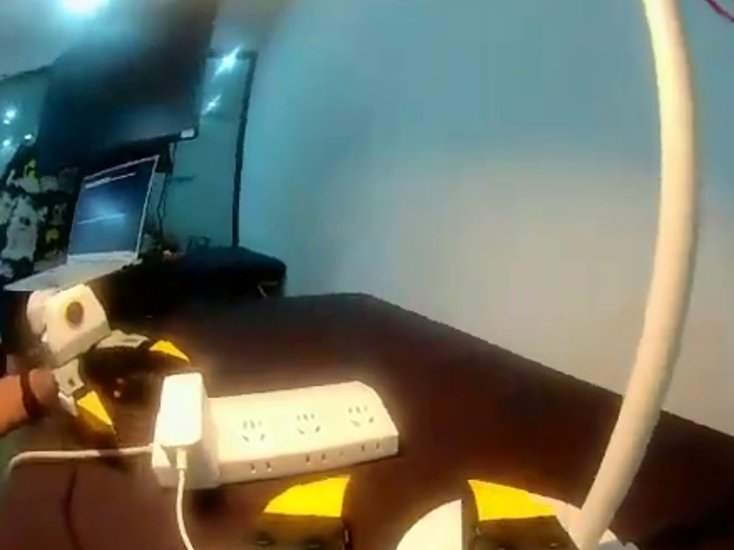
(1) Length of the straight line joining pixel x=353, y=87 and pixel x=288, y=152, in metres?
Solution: 0.579m
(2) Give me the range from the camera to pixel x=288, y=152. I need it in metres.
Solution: 1.439m
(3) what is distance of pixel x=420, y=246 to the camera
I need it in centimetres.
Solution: 70.4cm
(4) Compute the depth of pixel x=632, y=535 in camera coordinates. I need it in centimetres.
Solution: 13.3cm
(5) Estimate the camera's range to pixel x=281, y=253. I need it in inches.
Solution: 60.6in
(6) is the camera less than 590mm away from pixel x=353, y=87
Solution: no
